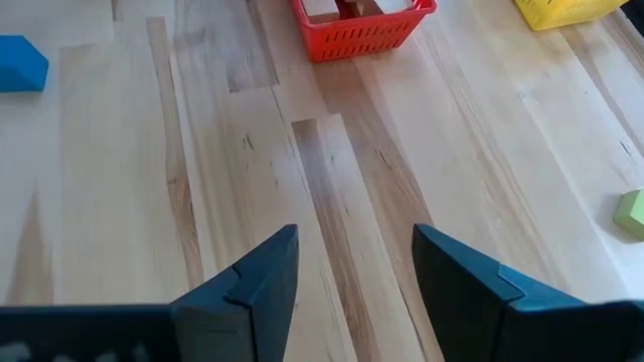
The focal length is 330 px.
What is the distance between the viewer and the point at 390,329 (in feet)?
0.750

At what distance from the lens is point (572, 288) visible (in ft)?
0.833

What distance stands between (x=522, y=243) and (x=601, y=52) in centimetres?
25.0

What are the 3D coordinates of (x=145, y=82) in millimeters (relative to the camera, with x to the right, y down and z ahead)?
(-156, -84, 277)

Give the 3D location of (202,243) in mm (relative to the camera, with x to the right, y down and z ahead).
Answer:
(-91, 45, 235)

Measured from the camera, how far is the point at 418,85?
308 millimetres

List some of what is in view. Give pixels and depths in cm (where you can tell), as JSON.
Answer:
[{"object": "green block", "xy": [633, 213]}, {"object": "blue block", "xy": [20, 62], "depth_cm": 24.4}]

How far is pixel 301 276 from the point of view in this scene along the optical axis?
235mm

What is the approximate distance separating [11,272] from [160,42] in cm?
21.0

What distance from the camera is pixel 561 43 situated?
1.144ft

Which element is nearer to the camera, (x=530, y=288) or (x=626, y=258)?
(x=530, y=288)

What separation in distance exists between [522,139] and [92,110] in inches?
14.66

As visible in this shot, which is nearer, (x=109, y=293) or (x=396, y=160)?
(x=109, y=293)

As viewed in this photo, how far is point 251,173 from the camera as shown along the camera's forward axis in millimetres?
258

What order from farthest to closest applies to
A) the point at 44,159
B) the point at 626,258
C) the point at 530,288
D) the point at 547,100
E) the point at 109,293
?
the point at 547,100
the point at 626,258
the point at 44,159
the point at 109,293
the point at 530,288

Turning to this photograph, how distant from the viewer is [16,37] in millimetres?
244

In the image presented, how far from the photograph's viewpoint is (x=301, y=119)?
0.281m

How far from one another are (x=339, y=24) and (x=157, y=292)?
23.4 cm
